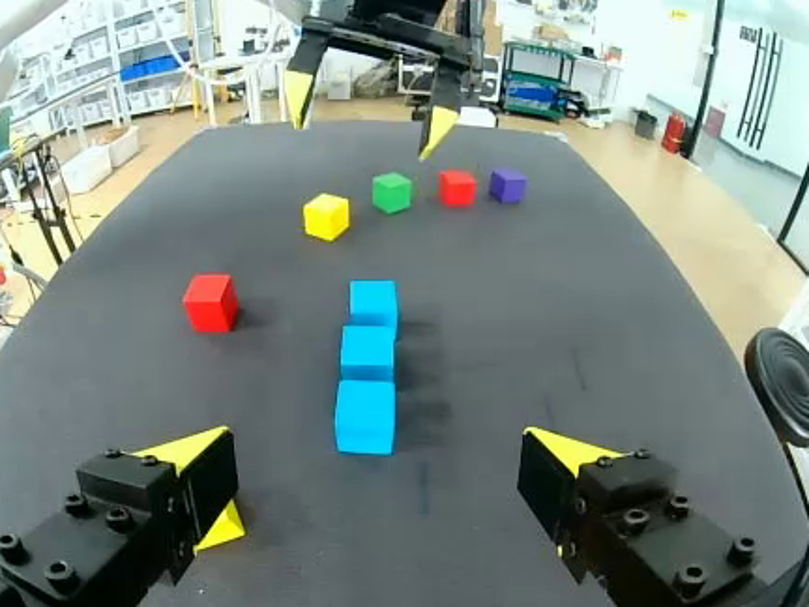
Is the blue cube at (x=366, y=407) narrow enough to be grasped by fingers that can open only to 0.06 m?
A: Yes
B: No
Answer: A: Yes
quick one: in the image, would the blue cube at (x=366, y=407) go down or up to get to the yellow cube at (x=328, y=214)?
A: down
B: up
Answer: B: up
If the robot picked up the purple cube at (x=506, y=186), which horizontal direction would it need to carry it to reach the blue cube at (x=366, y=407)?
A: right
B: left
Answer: B: left
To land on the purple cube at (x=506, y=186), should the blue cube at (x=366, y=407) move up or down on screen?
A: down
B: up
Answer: B: up
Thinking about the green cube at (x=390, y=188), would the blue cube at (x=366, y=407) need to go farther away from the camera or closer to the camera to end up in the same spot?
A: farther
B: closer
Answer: A: farther
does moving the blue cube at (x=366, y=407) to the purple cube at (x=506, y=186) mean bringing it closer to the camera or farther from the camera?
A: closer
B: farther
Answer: B: farther
